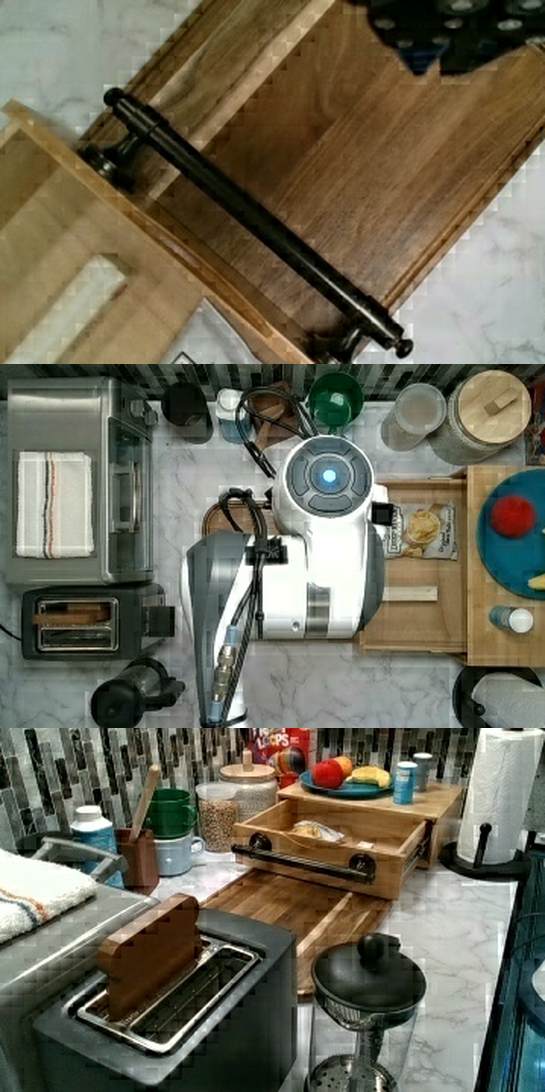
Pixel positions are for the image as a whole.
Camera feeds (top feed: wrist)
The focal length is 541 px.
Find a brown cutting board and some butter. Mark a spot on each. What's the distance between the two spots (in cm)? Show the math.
Brown cutting board: at (362, 165), depth ≈ 47.7 cm
Butter: at (63, 320), depth ≈ 42.8 cm
Offset across the image ≈ 26.9 cm
Depth offset = 47.7 − 42.8 = 4.9 cm
Straight-line distance = √(offset across the image² + depth offset²) = √(26.9² + 4.9²) = 27.3 cm
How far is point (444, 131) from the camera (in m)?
0.475
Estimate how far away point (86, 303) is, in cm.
42.9
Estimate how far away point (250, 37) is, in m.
0.498
